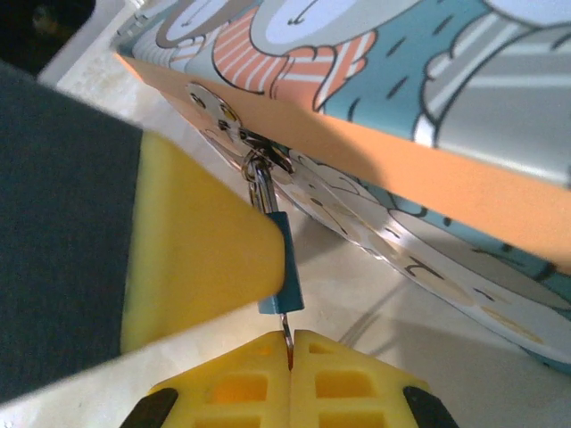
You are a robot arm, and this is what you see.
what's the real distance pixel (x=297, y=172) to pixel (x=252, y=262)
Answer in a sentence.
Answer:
Going straight from pixel (x=297, y=172) to pixel (x=252, y=262) covers 28 mm.
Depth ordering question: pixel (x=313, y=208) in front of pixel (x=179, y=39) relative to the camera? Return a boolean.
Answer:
False
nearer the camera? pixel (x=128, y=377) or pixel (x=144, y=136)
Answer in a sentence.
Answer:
Measured from the camera, the closer of pixel (x=128, y=377) and pixel (x=144, y=136) is pixel (x=144, y=136).
